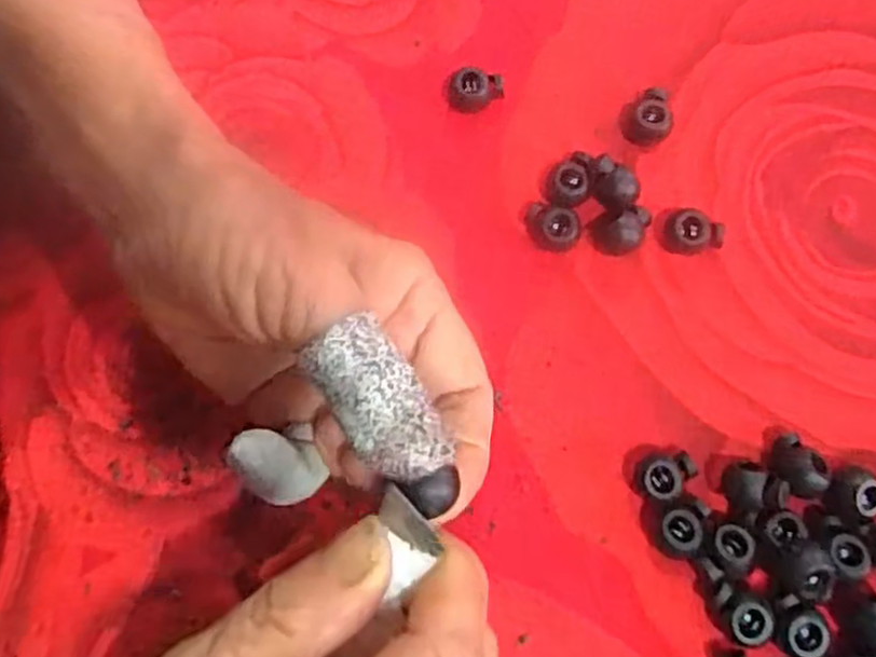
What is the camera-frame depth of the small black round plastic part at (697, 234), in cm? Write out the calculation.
Edges: (661, 231), (724, 231)
Real size across the line of sight ≈ 2.1 cm
Size in the image = 724 - 661 = 63 px
Focal length ≈ 740 px
Distance from the camera = focal length · real size / size in the image = 740 · 2.1 / 63 = 24.7 cm
